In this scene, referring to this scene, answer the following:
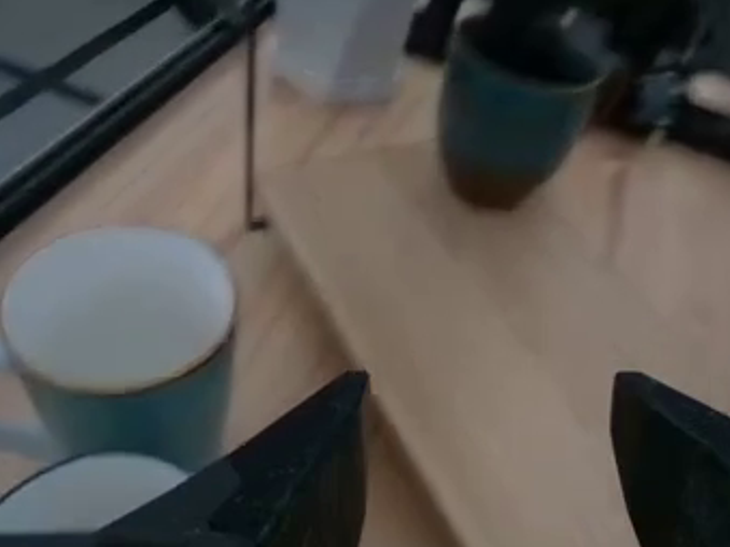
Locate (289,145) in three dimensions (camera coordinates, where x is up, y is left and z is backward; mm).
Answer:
(104, 60, -582)

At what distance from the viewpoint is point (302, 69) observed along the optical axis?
0.623 meters

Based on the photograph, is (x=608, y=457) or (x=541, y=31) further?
(x=541, y=31)

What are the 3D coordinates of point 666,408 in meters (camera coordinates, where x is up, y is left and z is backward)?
(-0.017, -0.039, -0.085)

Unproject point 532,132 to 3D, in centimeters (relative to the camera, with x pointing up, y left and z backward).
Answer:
(8.7, -10.4, -42.3)

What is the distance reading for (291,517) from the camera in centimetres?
6.7

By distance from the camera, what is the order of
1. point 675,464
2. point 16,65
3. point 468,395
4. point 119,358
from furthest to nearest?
point 16,65
point 468,395
point 119,358
point 675,464

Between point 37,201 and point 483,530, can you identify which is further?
point 37,201

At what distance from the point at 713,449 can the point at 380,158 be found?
45.4cm

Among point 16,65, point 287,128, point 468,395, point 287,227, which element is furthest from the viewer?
point 16,65

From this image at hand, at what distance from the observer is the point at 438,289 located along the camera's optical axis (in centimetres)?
43.0

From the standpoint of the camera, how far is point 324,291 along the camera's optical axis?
16.46 inches

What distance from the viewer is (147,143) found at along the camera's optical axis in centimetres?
56.0

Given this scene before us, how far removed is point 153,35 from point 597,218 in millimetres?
2016

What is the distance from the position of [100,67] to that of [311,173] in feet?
6.034

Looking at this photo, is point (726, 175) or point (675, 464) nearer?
point (675, 464)

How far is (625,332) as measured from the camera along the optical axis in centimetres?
42.6

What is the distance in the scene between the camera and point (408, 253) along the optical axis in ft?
1.470

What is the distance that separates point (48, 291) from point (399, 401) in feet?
0.574

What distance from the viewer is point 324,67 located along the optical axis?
0.612 metres

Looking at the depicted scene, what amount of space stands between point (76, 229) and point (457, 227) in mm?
254

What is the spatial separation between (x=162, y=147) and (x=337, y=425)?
0.510 m

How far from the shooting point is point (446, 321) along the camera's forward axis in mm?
413
